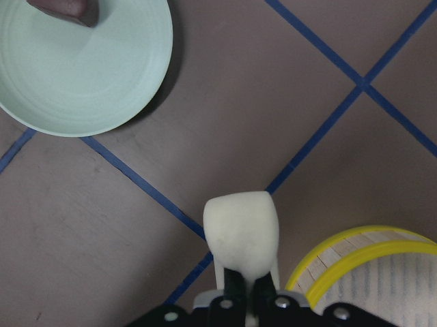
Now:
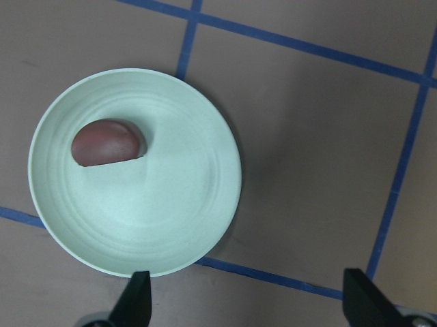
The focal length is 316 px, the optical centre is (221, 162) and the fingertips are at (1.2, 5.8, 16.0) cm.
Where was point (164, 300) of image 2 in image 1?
[46, 166]
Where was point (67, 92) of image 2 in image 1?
out of view
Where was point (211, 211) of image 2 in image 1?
[124, 104]
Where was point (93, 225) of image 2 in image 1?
[16, 69]
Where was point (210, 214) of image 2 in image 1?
[122, 106]
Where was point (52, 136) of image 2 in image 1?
out of view
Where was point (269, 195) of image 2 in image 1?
[183, 116]
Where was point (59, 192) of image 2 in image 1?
[1, 25]
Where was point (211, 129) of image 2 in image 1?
[160, 33]
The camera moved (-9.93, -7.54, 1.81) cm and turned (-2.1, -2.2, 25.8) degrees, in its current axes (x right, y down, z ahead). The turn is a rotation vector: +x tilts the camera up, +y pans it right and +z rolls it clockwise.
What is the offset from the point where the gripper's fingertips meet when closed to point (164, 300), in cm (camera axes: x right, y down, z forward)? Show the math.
Match in image 1: (46, 166)
Lens distortion: small
With the camera's turn undone = (46, 166) rotated by (2.1, 2.2, -25.8) degrees = (78, 226)
Parallax in x = 78 - 164 = -86 px
Pixels from centre = 78 - 221 = -143 px
Depth = (focal length · move right - pixels from centre · move ahead) / parallax = (316 · (-9.93) - (-143) · 1.81) / (-86) = (-3137.88 - (-258.83)) / (-86) = -2879.05 / (-86) = 33.5 cm
Right of the camera = (x - centre x) · depth / focal length = (164 - 221) · 33.5 / 316 = -6.0 cm
Down from the camera = (y - centre y) · depth / focal length = (300 - 162) · 33.5 / 316 = 14.6 cm
From the fingertips = (right, down, depth) - fingertips = (-6.0, 14.6, 33.5) - (1.2, 5.8, 16.0) = (-7.2, 8.8, 17.5) cm
If I closed now, would that point be between the fingertips? no
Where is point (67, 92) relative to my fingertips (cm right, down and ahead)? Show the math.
Match in image 1: out of view, so can't triangulate
Estimated depth ≈ 28.7 cm
Right of the camera = (x - centre x) · depth / focal length = (67 - 221) · 28.7 / 316 = -14.0 cm
Down from the camera = (y - centre y) · depth / focal length = (92 - 162) · 28.7 / 316 = -6.4 cm
From the fingertips = (right, down, depth) - fingertips = (-14.0, -6.4, 28.7) - (1.2, 5.8, 16.0) = (-15.2, -12.2, 12.7) cm
If I closed now, would that point be between the fingertips? no
